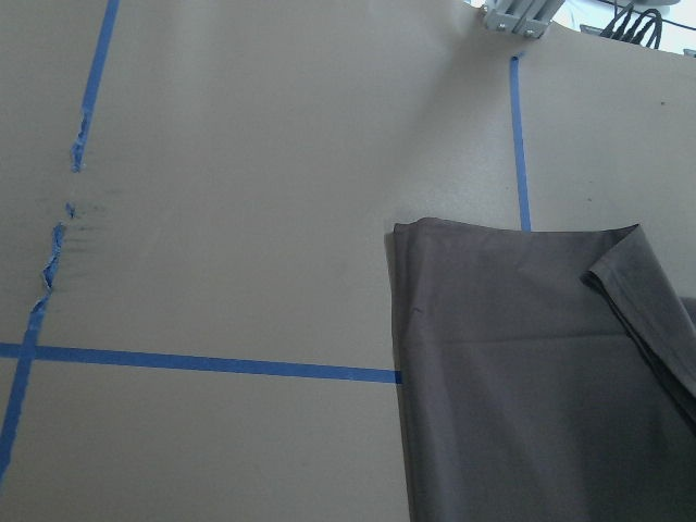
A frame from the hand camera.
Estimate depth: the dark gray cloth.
~43.5 cm.

